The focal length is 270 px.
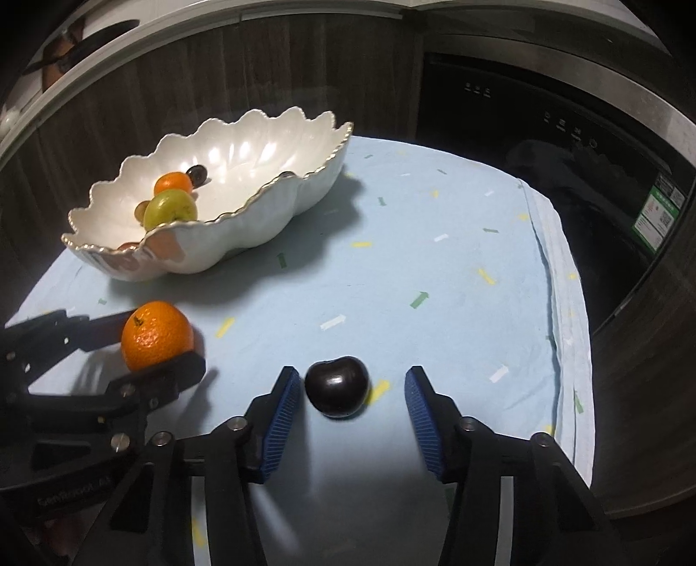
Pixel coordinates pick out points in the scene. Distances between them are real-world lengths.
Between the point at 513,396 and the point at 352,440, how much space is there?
8.5cm

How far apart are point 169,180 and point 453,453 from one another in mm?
302

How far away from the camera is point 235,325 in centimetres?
14.8

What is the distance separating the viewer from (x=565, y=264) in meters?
0.171

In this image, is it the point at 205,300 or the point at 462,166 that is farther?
the point at 462,166

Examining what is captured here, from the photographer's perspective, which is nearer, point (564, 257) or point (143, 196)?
point (564, 257)

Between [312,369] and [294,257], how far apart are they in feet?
0.320

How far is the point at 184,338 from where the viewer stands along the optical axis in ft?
0.390

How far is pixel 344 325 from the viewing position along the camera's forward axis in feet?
0.485

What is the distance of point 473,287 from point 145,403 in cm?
19.0

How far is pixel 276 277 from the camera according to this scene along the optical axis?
0.173 m

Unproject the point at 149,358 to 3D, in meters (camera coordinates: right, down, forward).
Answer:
(-0.099, 0.029, 0.102)

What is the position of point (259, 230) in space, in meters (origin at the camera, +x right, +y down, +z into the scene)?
(-0.053, -0.041, 0.147)

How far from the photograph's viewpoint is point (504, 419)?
0.106 metres

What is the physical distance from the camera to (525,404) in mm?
110

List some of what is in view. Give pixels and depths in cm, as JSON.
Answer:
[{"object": "dark cherry", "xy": [337, 385], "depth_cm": 10.4}]

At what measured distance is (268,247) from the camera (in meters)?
0.193

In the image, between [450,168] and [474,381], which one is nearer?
[474,381]
